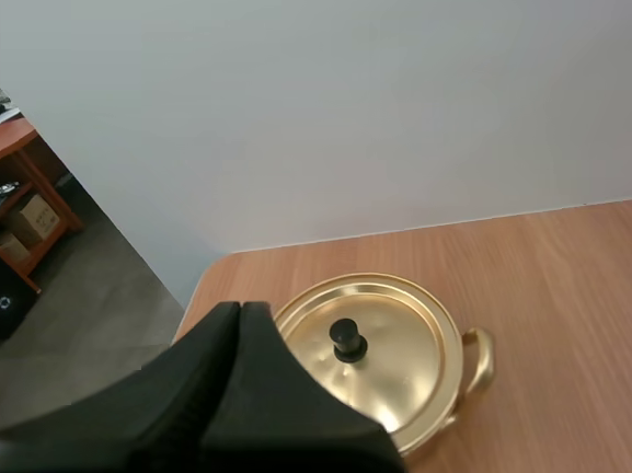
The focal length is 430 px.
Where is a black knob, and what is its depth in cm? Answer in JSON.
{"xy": [351, 344], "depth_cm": 32.4}
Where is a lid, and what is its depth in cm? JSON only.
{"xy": [370, 335], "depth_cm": 34.5}
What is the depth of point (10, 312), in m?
1.872
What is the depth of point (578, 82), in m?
0.387
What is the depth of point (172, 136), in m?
0.497
